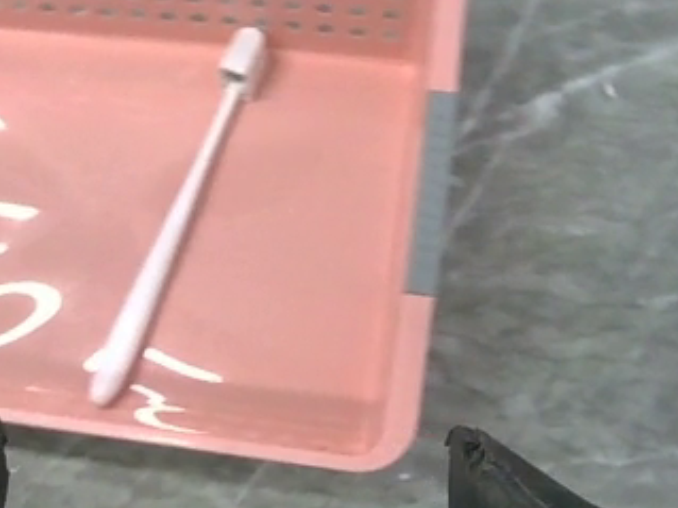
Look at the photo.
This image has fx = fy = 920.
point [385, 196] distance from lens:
0.430 m
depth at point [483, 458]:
0.127 m
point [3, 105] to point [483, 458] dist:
0.386 m
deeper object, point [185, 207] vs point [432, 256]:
point [185, 207]
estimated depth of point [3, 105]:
0.449 m
